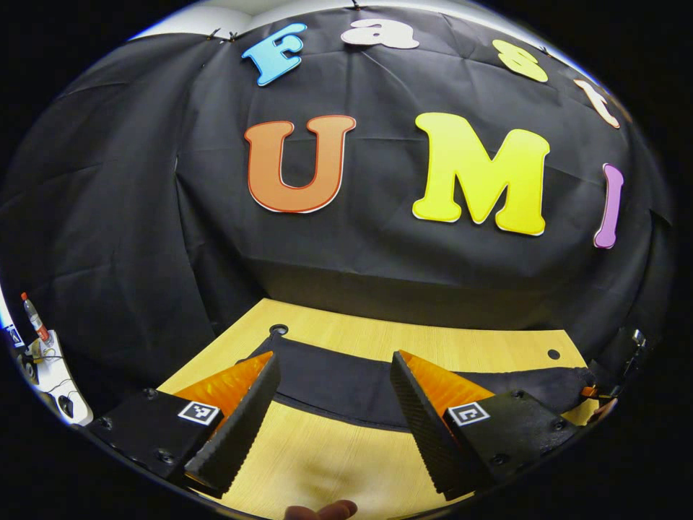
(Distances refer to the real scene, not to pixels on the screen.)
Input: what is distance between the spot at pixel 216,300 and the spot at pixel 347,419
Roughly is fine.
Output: 64 centimetres.
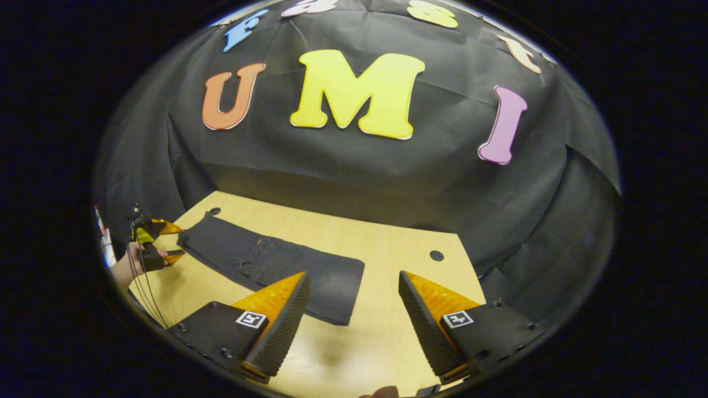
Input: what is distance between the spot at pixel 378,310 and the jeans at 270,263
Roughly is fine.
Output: 30 centimetres.
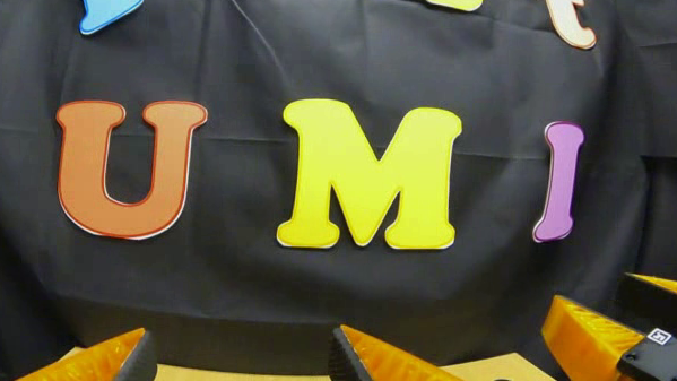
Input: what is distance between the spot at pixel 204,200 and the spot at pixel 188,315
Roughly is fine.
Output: 25 centimetres.
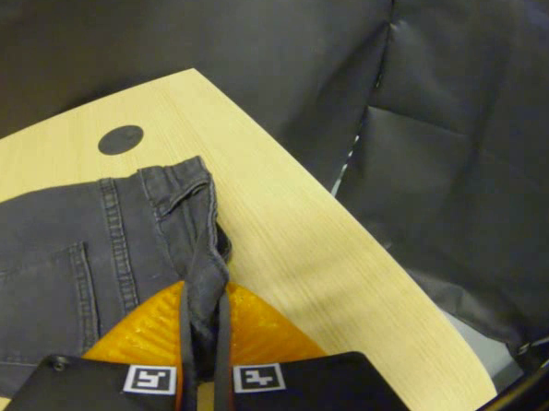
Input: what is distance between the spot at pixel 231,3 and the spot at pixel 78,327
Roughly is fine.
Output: 46 centimetres.
